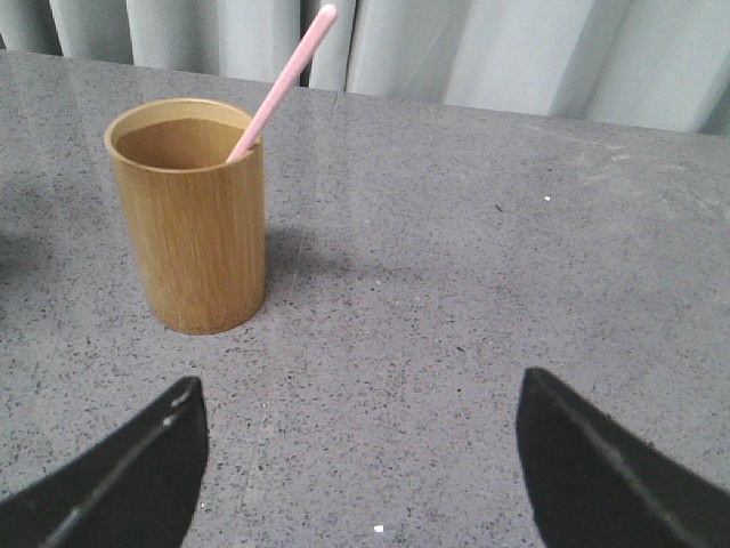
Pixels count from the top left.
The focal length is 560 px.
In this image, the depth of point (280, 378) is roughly 13.8 inches.
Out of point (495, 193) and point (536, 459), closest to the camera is point (536, 459).
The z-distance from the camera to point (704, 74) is 24.2 inches.
